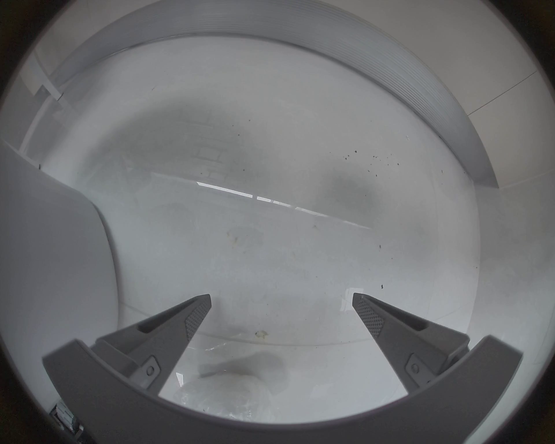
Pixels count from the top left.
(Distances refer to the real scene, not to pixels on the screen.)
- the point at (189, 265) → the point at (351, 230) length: 6.1 in.
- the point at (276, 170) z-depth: 5.4 in.
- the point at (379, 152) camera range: 6.7 in.
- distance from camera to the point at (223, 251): 4.7 in.
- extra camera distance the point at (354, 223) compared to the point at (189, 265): 1.4 in.
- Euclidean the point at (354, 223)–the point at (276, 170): 3.8 in.
